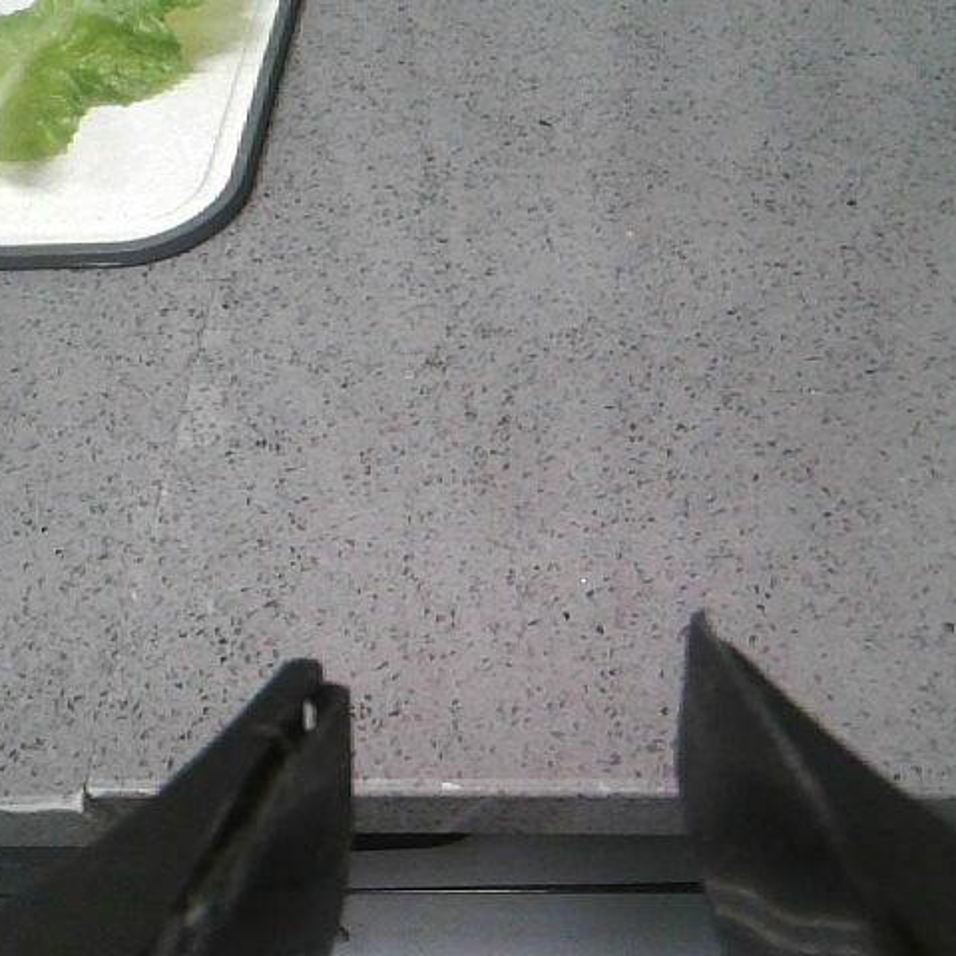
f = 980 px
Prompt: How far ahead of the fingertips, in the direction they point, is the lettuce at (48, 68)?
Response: 346 mm

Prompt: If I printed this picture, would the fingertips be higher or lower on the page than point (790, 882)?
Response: higher

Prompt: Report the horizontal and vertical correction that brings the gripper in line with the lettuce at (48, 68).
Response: left by 191 mm; up by 77 mm

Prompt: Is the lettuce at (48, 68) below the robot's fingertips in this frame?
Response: no

